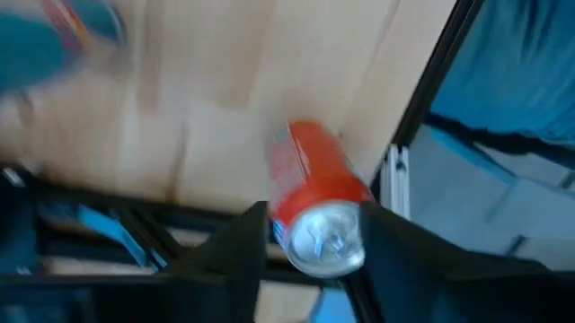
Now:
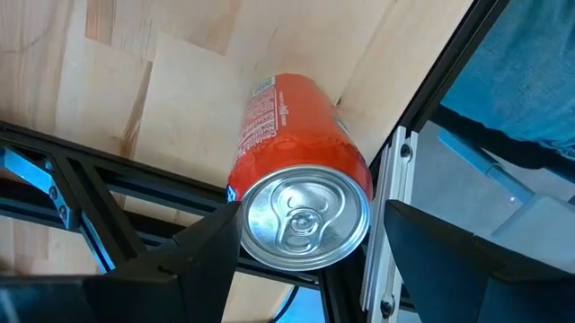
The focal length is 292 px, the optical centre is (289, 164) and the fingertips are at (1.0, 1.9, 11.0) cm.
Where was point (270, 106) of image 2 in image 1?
[293, 153]
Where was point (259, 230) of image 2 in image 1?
[302, 251]
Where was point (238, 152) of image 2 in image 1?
[277, 195]
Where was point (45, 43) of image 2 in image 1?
[106, 123]
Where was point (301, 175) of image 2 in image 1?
[325, 208]
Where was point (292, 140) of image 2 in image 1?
[315, 183]
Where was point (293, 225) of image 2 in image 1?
[326, 245]
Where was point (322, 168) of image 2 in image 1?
[337, 200]
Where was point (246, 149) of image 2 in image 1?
[283, 193]
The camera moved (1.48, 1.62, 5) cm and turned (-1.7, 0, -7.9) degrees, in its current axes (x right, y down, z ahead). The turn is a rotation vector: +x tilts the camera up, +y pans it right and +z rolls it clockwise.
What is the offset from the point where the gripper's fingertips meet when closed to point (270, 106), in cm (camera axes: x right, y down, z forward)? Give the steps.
Same point in image 1: (293, 153)
Lens distortion: small
With the camera's turn undone = (293, 153) rotated by (1.7, 0, 7.9) degrees = (295, 145)
Disparity in y = 145 - 106 = 39 px
Pixels from centre = 145 - 164 = -19 px
Depth = (focal length · move down - pixels from centre · move ahead) / disparity = (292 · 1.62 - (-19) · 5) / 39 = (473.04 - (-95)) / 39 = 568.04 / 39 = 14.6 cm
Right of the camera = (x - centre x) · depth / focal length = (270 - 289) · 14.6 / 292 = -0.9 cm
Down from the camera = (y - centre y) · depth / focal length = (106 - 164) · 14.6 / 292 = -2.9 cm
From the fingertips = (right, down, depth) - fingertips = (-0.9, -2.9, 14.6) - (1.0, 1.9, 11.0) = (-1.9, -4.8, 3.6) cm
Between the fingers? no
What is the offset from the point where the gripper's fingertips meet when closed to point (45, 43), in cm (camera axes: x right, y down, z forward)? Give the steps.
Same point in image 1: (106, 123)
Lens distortion: small
With the camera's turn undone = (106, 123) rotated by (1.7, 0, 7.9) degrees = (113, 89)
Disparity in x = 113 - 45 = 68 px
Pixels from centre = 113 - 289 = -176 px
Depth = (focal length · move right - pixels from centre · move ahead) / disparity = (292 · 1.48 - (-176) · 5) / 68 = (432.16 - (-880)) / 68 = 1312.16 / 68 = 19.3 cm
Right of the camera ≈ -16.3 cm
Down from the camera ≈ -8.1 cm
From the fingertips = (right, down, depth) - fingertips = (-16.3, -8.1, 19.3) - (1.0, 1.9, 11.0) = (-17.3, -10.0, 8.3) cm
Between the fingers? no
